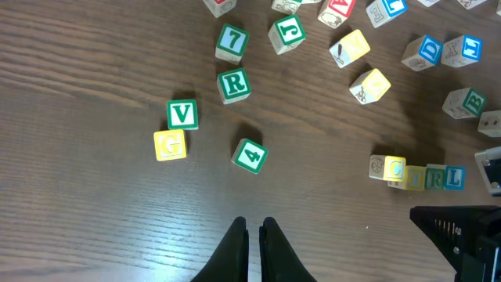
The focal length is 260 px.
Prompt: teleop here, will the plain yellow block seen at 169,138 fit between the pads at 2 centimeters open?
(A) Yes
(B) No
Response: B

